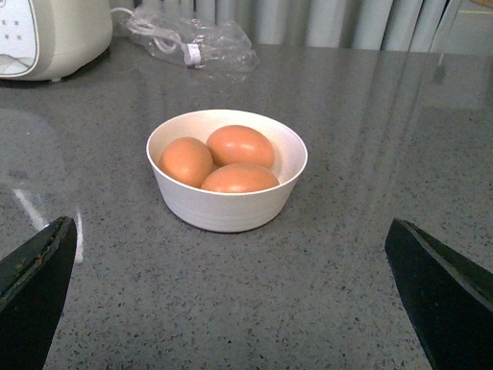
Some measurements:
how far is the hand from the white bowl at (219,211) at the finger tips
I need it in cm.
roughly 15.3 centimetres
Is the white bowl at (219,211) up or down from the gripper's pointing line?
down
